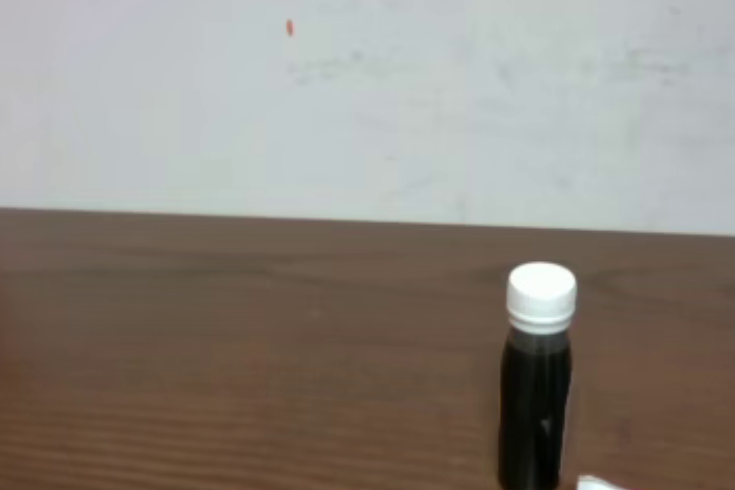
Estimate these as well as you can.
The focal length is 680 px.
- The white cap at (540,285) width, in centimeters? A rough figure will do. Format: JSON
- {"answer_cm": 3}
